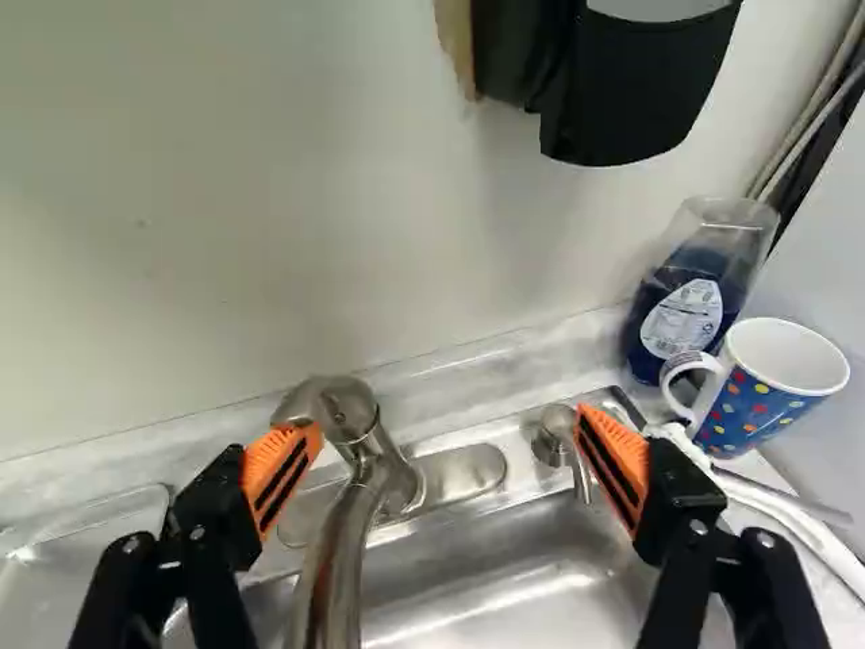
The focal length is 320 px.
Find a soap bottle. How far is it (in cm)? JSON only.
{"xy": [717, 242], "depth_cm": 26.6}
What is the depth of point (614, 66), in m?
0.143
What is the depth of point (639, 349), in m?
0.375
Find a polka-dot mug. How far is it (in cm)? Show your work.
Position in the image: (776, 368)
Opposite edges: (729, 330), (783, 429)
Apparent size = sqrt((783 - 729)**2 + (429 - 330)**2) = 113 px
Actual size ~ 9.9 cm
Distance = focal length * actual size / apparent size = 320 * 9.9 / 113 = 28.0 cm
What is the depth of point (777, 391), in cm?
25.5
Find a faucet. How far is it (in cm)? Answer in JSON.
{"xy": [341, 404], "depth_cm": 23.5}
